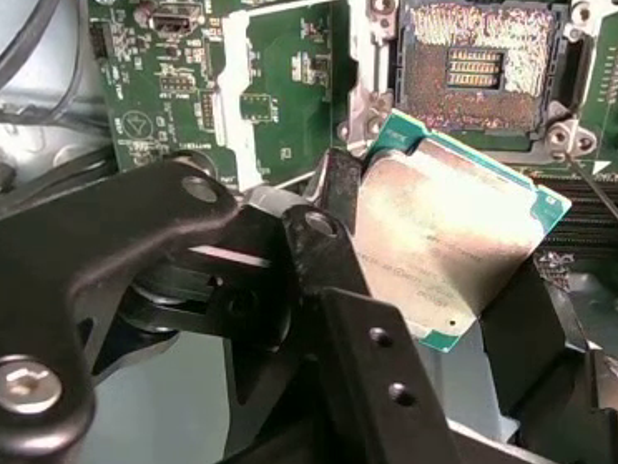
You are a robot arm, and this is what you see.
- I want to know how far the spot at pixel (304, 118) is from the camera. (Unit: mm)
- 265 millimeters
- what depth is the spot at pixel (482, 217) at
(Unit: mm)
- 138 millimeters
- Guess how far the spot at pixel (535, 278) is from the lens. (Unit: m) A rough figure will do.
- 0.14 meters
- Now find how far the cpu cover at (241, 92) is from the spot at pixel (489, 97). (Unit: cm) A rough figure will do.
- 10 centimeters
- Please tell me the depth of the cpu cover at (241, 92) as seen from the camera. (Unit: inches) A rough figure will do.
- 10 inches
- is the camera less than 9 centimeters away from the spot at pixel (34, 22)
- no
